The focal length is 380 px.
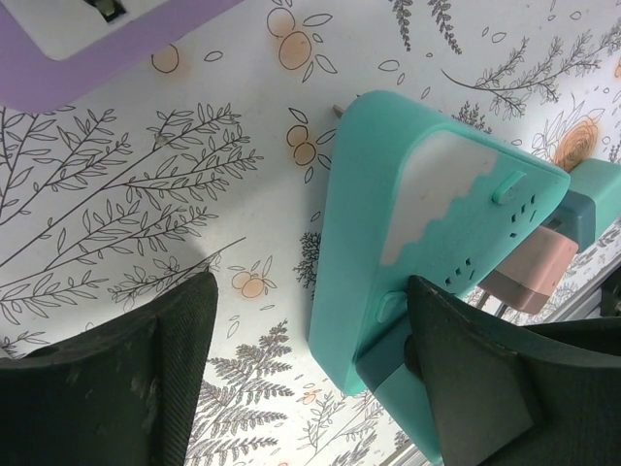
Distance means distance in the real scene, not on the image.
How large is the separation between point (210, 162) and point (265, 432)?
6.26 inches

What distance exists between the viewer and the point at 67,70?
0.265 feet

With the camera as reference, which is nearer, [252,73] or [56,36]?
[56,36]

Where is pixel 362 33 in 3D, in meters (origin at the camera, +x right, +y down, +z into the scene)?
(0.020, -0.074, 0.139)

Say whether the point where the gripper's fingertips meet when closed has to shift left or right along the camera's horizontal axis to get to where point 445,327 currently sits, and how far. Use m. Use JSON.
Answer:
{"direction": "right", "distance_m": 0.037}

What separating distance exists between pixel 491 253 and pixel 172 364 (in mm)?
145

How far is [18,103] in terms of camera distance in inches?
3.13

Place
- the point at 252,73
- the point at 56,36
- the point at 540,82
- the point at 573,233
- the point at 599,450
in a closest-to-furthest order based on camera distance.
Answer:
the point at 599,450 < the point at 56,36 < the point at 252,73 < the point at 540,82 < the point at 573,233

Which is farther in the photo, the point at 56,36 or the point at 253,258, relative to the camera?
the point at 253,258

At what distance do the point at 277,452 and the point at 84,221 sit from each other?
0.18 meters

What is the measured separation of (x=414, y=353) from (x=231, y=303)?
7.8cm

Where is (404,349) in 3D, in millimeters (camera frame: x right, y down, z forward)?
(39, 46, 151)

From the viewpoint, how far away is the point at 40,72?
0.259 ft

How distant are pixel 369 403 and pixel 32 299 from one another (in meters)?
0.20

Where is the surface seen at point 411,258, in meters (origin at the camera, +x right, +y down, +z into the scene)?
(0.039, 0.009, 0.140)

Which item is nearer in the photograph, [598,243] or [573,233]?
[573,233]

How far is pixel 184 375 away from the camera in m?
0.11

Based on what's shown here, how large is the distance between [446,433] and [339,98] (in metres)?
0.12

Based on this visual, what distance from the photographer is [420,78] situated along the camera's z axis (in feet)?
0.52

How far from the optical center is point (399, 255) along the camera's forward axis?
135 mm

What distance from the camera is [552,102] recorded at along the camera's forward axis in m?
0.20

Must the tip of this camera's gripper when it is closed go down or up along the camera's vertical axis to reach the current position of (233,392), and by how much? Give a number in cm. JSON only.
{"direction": "down", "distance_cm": 6.0}

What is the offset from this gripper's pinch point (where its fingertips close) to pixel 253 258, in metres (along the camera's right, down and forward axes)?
(-0.024, -0.008, 0.010)

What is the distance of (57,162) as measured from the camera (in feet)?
0.37

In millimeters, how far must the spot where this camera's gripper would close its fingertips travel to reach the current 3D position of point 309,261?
25

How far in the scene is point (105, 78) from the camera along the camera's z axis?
85 mm

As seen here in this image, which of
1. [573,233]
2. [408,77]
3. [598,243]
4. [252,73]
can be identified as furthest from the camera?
[598,243]
